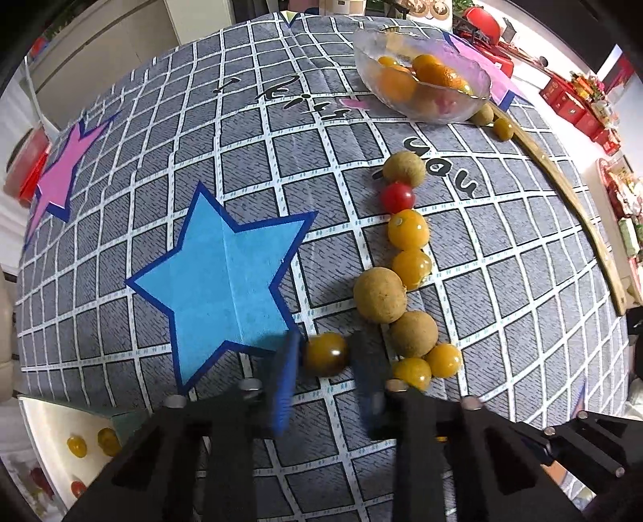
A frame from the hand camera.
Prompt: Moving the center of a region of interest from the olive-yellow fruit located at (x=378, y=290) over to the blue star, is the horizontal move to the right or left?
Response: Left

Prompt: If the box drawn around the olive-yellow fruit located at (x=378, y=290) is expanded until it covers the blue star too, which vertical edge of the box stays where it was, the right or left one?
Response: Right

